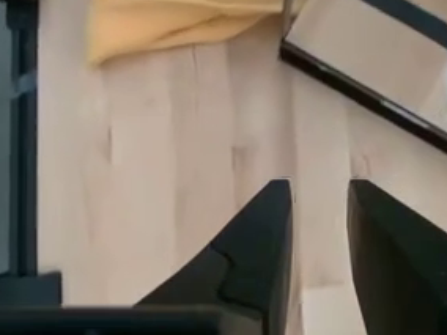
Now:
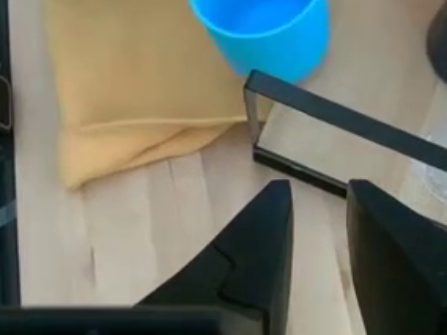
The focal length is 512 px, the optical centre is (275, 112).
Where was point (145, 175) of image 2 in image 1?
[168, 60]
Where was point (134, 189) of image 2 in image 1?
[156, 73]
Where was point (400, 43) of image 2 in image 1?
out of view
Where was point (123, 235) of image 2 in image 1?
[142, 115]
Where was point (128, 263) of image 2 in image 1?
[144, 143]
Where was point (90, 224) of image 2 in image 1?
[110, 101]
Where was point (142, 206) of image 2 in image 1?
[163, 90]
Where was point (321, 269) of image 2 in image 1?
[334, 172]
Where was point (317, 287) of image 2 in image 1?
[327, 188]
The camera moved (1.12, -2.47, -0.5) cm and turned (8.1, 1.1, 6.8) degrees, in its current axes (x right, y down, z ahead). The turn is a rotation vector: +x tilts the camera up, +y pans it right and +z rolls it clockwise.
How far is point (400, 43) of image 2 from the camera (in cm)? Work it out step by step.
In image 1: out of view, so can't triangulate
Depth ≈ 41.2 cm
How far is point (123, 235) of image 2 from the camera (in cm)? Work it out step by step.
In image 1: (142, 115)
Lens distortion: small
Without the rotation = (142, 115) rotated by (-8.1, -1.1, -6.8) degrees = (135, 205)
Shift in y = 205 − 235 = -30 px
Pixels from centre = 205 − 112 = 93 px
Depth = (focal length × move down − pixels from centre × move ahead) ÷ shift = (512 × (-2.47) − 93 × (-0.5)) ÷ (-30) = (-1264.64 − (-46.5)) ÷ (-30) = -1218.14 ÷ (-30) = 40.6 cm
